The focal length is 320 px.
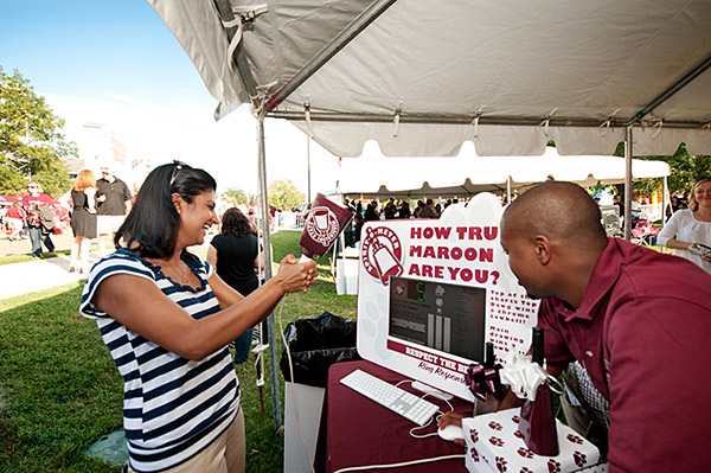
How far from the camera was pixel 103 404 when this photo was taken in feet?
9.21

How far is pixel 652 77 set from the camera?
2641 mm

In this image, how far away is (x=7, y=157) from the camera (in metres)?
23.8

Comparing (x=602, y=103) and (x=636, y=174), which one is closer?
(x=602, y=103)

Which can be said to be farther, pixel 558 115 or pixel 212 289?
pixel 558 115

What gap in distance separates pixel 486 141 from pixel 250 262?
8.80ft

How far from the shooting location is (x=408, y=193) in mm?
13258

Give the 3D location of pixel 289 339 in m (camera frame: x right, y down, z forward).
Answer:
(-0.42, 0.66, 2.06)

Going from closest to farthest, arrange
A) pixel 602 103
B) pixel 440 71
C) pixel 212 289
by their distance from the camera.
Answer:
pixel 212 289, pixel 440 71, pixel 602 103

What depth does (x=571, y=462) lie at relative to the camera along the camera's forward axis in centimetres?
83

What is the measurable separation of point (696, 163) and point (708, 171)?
1204 mm

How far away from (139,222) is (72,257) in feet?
25.7

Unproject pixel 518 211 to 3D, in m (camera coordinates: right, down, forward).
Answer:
(0.46, -0.07, 0.92)

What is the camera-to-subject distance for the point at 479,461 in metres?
0.91

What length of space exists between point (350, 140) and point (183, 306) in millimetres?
2017

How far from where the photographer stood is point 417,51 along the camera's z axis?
2.06 m

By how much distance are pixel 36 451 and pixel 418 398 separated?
2.81m

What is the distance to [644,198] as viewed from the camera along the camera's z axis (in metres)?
16.6

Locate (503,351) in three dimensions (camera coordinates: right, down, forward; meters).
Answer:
(0.59, 0.46, 1.30)

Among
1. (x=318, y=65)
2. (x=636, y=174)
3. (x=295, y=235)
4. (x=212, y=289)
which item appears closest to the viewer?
(x=212, y=289)

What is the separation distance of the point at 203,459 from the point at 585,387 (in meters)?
1.65

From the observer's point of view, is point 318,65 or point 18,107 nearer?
point 318,65

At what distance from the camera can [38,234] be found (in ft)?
31.3
